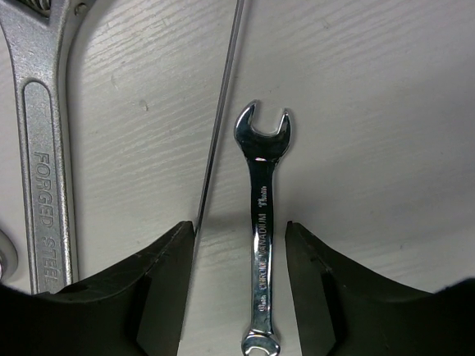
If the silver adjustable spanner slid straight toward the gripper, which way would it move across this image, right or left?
right
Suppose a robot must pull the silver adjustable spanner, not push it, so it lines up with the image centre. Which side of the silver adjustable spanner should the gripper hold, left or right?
right
